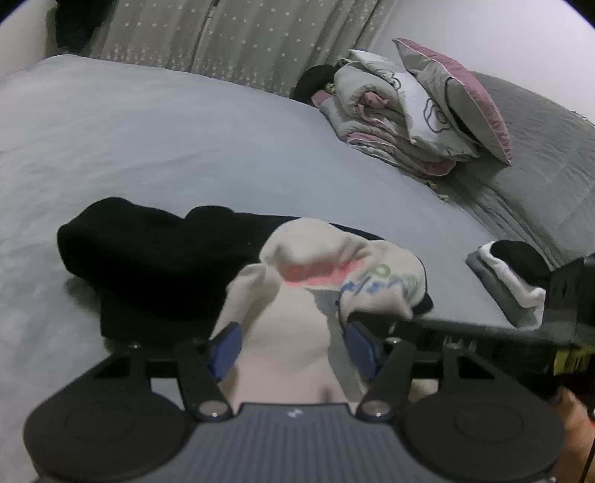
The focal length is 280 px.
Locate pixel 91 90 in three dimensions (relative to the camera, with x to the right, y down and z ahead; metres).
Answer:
(-0.537, -0.453, 0.478)

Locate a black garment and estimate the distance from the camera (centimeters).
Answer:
(141, 256), 14.1 centimeters

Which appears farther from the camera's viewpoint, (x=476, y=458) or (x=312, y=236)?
(x=312, y=236)

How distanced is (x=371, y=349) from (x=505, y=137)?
1.001 metres

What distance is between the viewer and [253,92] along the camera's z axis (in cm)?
104.9

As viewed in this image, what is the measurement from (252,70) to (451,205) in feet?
6.087

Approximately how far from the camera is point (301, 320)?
20.8 cm

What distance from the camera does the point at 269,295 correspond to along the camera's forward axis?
206 millimetres

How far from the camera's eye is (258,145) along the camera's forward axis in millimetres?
518

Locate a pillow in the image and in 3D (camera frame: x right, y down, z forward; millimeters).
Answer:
(457,97), at (492, -497, 623)

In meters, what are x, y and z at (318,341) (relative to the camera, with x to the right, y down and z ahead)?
(0.018, 0.060, 0.202)

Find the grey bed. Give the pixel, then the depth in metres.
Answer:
(186,149), 0.393 metres

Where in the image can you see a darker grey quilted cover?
[539,156]

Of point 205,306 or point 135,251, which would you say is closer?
point 135,251

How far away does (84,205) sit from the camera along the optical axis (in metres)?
0.220

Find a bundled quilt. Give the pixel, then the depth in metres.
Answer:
[376, 119], 0.838 metres

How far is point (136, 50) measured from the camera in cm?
139.8

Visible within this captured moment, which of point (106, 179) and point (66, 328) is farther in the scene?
point (106, 179)

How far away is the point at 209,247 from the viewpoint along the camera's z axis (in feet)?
0.546

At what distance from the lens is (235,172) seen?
39.0 centimetres

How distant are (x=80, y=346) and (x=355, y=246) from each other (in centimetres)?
23.9

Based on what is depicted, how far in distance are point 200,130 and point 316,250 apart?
39.4cm
